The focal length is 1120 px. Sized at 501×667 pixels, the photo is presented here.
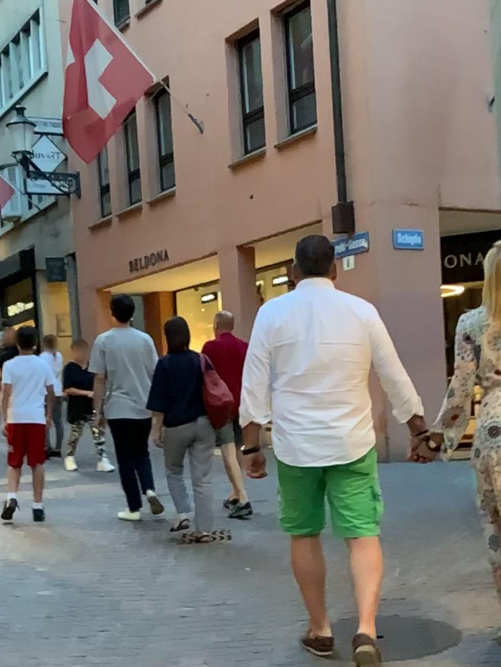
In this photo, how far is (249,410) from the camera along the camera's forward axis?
15.1 ft

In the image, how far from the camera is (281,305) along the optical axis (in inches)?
181

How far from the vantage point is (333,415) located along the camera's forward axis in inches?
174

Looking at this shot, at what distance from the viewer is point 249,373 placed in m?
4.63
